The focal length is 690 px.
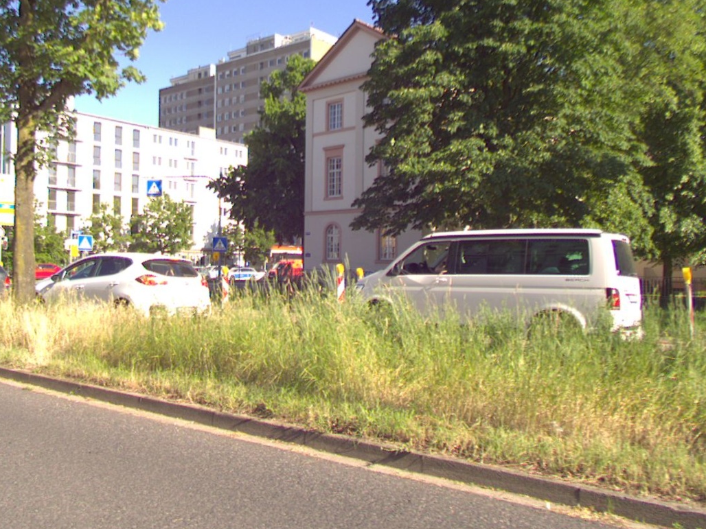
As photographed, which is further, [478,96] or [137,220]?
[137,220]

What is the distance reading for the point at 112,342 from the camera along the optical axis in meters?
7.46

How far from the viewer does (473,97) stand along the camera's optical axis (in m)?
24.9

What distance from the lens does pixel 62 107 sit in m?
9.65

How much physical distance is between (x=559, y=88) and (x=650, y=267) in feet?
46.6

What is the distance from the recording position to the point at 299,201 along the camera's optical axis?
44396 millimetres

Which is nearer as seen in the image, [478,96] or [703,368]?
[703,368]

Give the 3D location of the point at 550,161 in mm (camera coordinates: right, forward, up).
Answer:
(6208, 23223, 3239)

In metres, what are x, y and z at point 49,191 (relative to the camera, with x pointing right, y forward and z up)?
(-33.47, 71.63, 7.76)

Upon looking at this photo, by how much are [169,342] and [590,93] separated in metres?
22.3

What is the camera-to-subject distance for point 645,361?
4.98 m

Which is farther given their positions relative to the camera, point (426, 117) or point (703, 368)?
point (426, 117)

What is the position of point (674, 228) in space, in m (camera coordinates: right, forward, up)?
(15.71, 37.00, 1.78)

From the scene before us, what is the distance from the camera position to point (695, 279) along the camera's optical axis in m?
12.7

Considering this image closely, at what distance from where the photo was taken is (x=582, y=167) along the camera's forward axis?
24.0 m

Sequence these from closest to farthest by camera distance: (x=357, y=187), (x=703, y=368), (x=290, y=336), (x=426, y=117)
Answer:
(x=703, y=368)
(x=290, y=336)
(x=426, y=117)
(x=357, y=187)

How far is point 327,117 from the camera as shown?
42.8 metres

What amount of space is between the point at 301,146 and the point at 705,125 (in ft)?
76.0

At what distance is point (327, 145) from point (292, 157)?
11.3 ft

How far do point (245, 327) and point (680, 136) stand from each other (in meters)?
35.4

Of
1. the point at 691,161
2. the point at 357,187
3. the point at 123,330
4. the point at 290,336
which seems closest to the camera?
the point at 290,336

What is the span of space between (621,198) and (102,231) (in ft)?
186

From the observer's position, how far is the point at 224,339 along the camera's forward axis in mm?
6799
